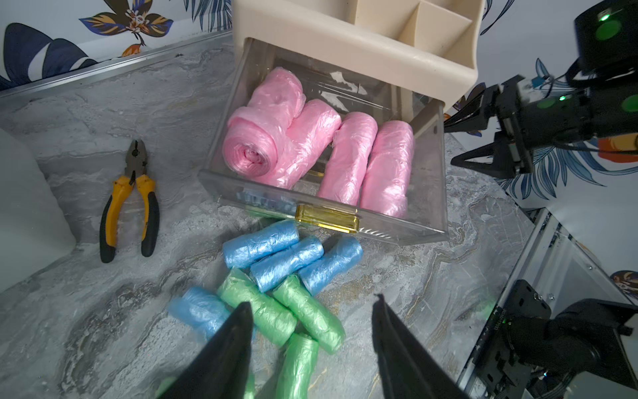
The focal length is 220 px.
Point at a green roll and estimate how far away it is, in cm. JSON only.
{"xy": [320, 322], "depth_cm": 28.8}
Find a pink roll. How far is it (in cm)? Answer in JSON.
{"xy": [355, 135], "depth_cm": 20.5}
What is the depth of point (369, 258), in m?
0.37
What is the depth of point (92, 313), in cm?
26.3
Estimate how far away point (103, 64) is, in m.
0.40
